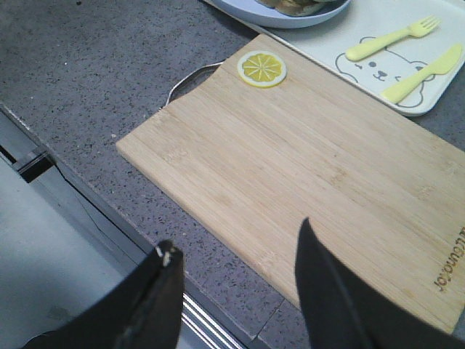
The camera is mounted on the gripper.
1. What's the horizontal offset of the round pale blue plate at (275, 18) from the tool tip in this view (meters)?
0.05 m to the right
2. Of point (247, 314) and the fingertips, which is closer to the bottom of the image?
point (247, 314)
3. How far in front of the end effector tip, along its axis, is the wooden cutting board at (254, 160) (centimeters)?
24 cm
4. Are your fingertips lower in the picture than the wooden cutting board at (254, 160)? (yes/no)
yes
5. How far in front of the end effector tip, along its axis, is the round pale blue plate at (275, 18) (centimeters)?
37 cm
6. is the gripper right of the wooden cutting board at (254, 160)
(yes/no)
no
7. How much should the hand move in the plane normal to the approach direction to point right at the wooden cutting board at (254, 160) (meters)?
0.02 m to the right; 0.05 m down
